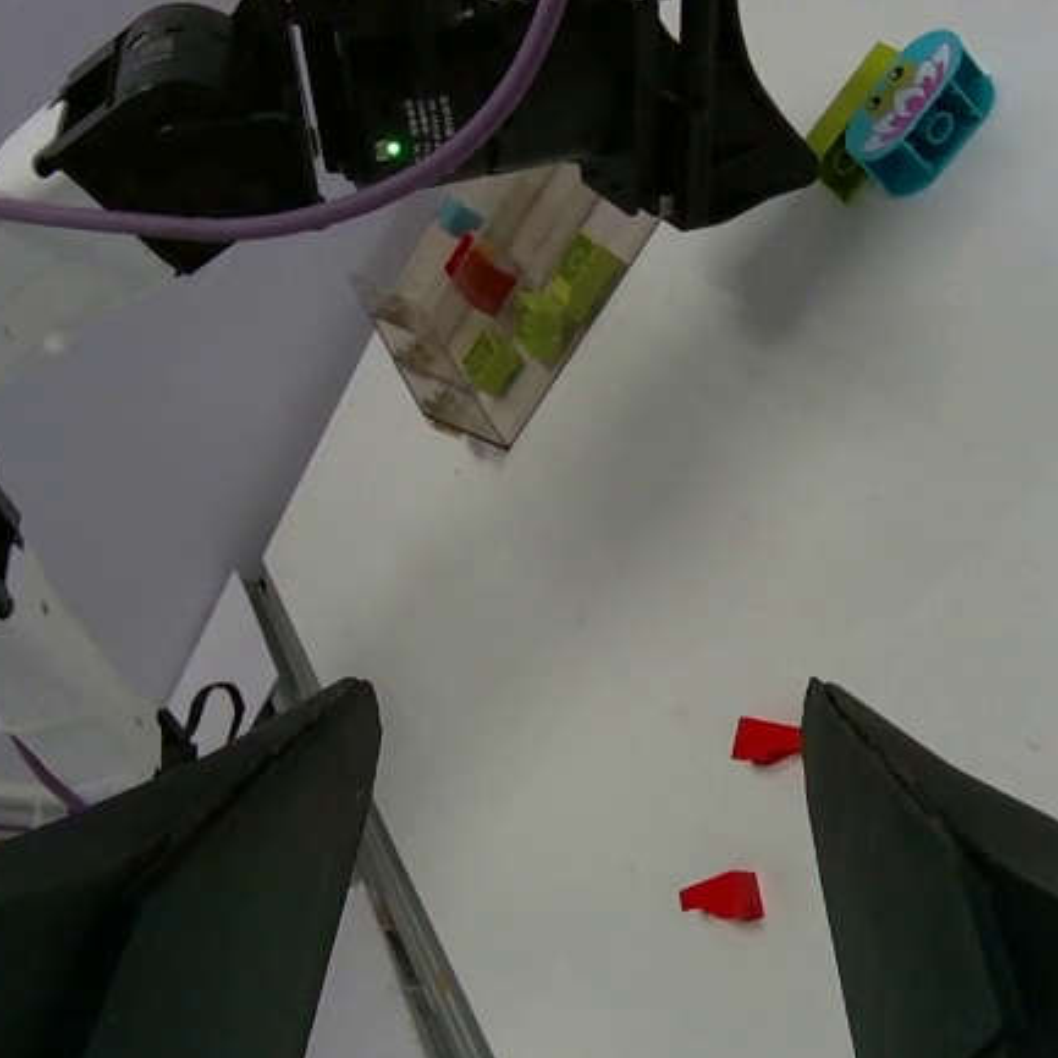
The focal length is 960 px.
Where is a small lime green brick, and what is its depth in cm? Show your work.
Position in the image: (585, 274)
Endpoints: (563, 304), (601, 247)
Apparent span = sqrt((601 - 563)^2 + (304 - 247)^2) = 69 px
Physical span: about 4.1 cm
Depth = focal length * physical span / apparent span = 960 * 4.1 / 69 = 57.0 cm
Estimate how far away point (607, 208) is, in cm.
62.9
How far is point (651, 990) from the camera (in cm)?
43.4
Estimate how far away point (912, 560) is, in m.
0.395
